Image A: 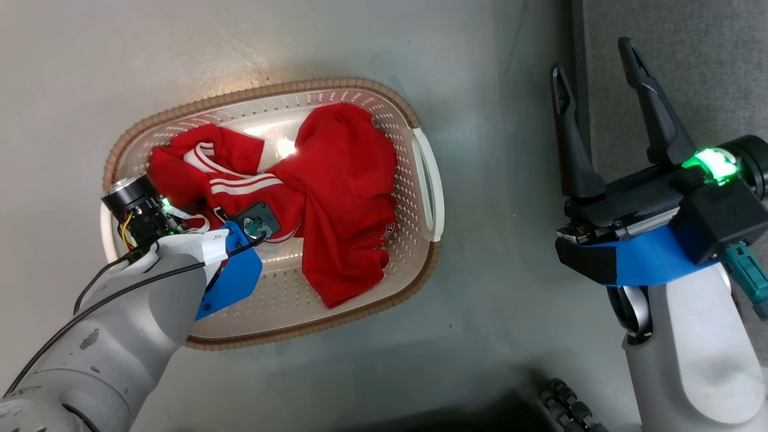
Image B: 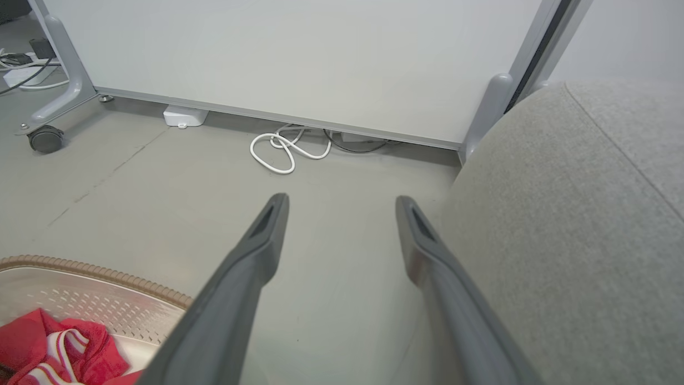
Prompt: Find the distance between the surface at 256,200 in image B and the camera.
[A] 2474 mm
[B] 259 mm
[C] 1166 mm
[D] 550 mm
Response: D

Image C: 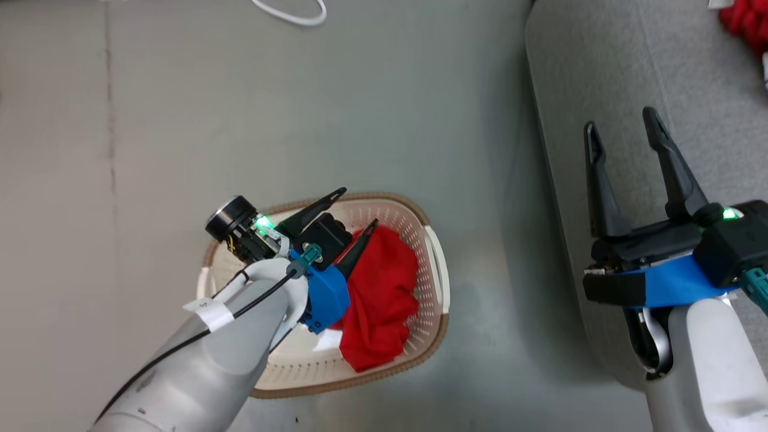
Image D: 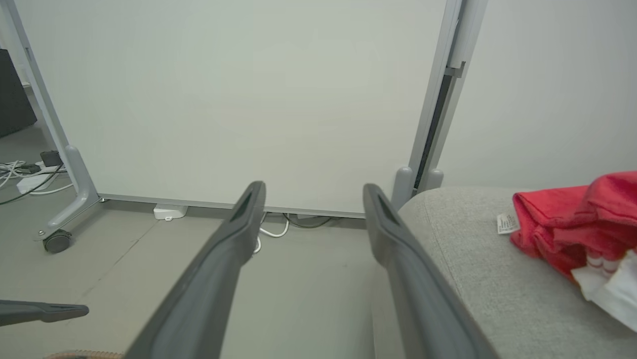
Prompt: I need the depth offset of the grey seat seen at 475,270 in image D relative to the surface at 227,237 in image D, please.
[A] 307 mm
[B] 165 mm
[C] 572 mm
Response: B

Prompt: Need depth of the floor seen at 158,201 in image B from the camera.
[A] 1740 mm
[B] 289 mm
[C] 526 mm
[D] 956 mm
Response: C

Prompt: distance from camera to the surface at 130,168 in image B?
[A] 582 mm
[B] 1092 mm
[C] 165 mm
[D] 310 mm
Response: A

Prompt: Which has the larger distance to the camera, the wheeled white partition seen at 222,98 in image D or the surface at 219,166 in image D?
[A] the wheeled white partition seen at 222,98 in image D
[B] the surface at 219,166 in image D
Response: B

